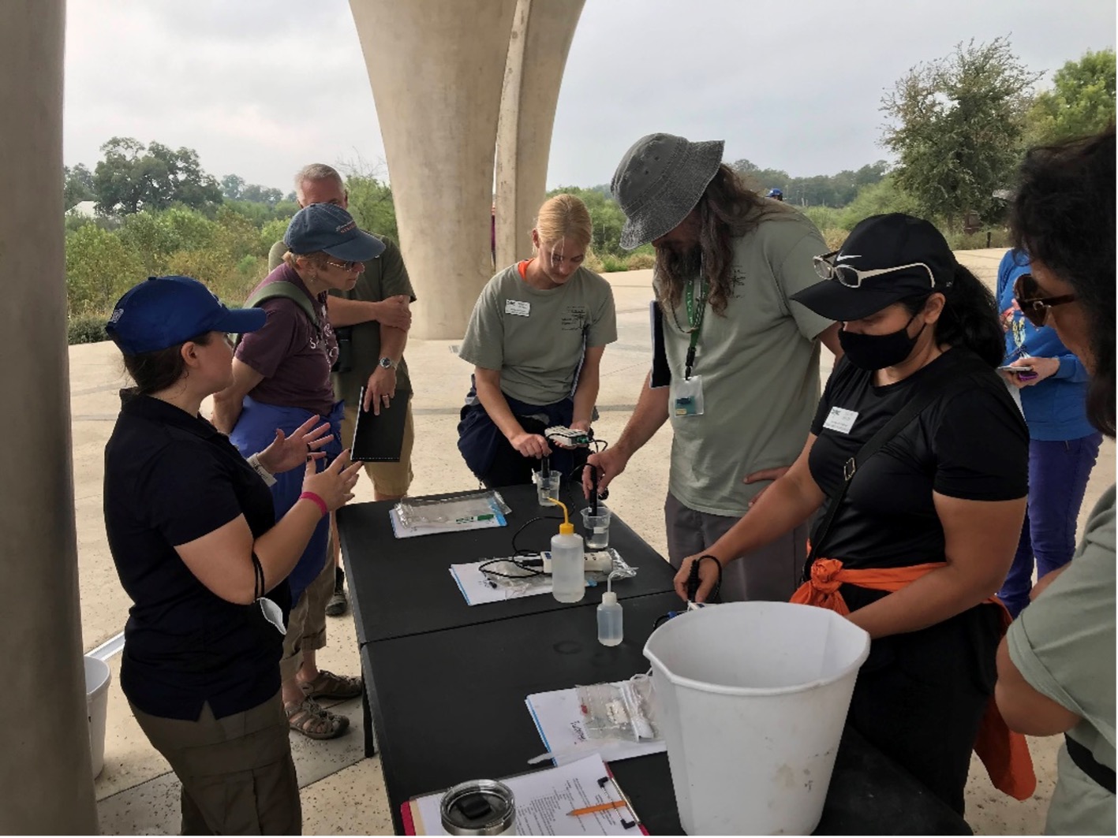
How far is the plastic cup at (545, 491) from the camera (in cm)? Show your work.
Endpoints: (550, 470), (550, 507)
True size: about 11.8 cm
Apparent size = 507 - 470 = 37 px
Focal length: about 780 px
Distance from the camera = focal length * true size / apparent size = 780 * 11.8 / 37 = 248.8 cm
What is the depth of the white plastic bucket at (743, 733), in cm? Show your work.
Endpoints: (756, 601), (756, 836)
True size: about 30.0 cm
Apparent size = 836 - 601 = 235 px
Distance from the camera = focal length * true size / apparent size = 780 * 30.0 / 235 = 99.6 cm
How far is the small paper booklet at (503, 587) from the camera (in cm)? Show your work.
Endpoints: (457, 587), (549, 576)
True size: about 22.6 cm
Apparent size = sqrt((549 - 457)^2 + (587 - 576)^2) = 93 px
Distance from the camera = focal length * true size / apparent size = 780 * 22.6 / 93 = 189.5 cm
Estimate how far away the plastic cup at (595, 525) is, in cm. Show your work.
Endpoints: (600, 506), (600, 550)
True size: about 12.2 cm
Apparent size = 550 - 506 = 44 px
Distance from the camera = focal length * true size / apparent size = 780 * 12.2 / 44 = 216.3 cm
